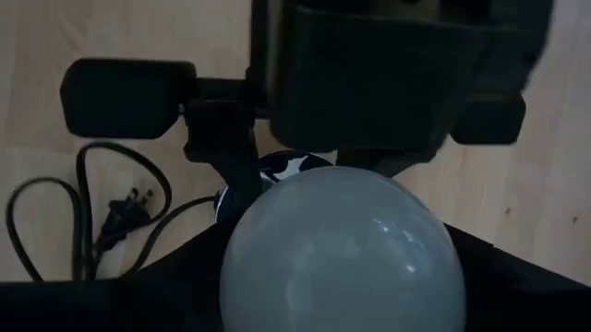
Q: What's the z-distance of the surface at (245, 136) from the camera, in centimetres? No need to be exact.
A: 12cm
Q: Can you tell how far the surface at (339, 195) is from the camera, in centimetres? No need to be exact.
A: 7cm
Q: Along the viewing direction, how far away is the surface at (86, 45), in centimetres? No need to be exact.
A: 21cm
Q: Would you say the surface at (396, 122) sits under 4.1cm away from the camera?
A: No
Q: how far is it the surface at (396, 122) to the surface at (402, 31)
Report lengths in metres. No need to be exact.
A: 0.02m
